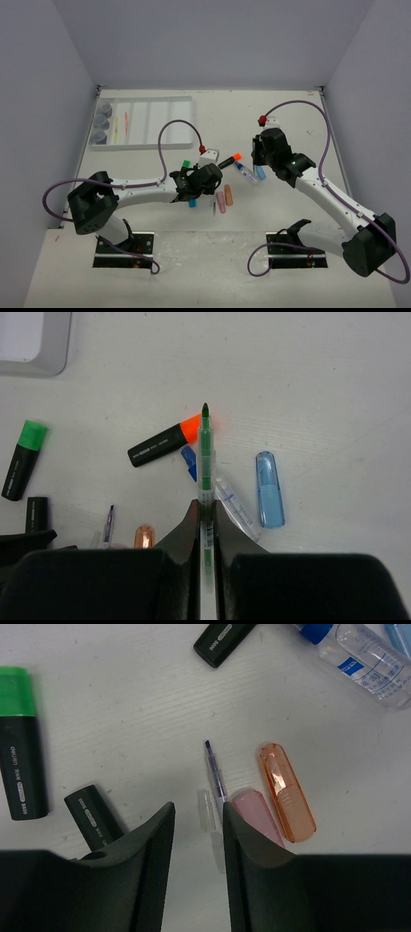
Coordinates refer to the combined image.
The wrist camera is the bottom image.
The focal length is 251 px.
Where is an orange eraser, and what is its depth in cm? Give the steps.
Pixel: (287, 792)
Edge pixels: (267, 744), (304, 841)
Size in pixels = √((304 − 267)² + (841 − 744)²) = 104 px
Physical size ≈ 8.7 cm
Depth = focal length × physical size ÷ size in pixels = 251 × 8.7 ÷ 104 = 21.0 cm
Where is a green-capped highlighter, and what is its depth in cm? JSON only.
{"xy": [22, 752], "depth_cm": 17.0}
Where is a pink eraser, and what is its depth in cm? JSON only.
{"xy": [256, 816], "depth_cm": 19.8}
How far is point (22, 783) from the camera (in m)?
0.173
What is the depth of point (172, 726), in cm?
19.4
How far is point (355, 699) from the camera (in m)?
0.211
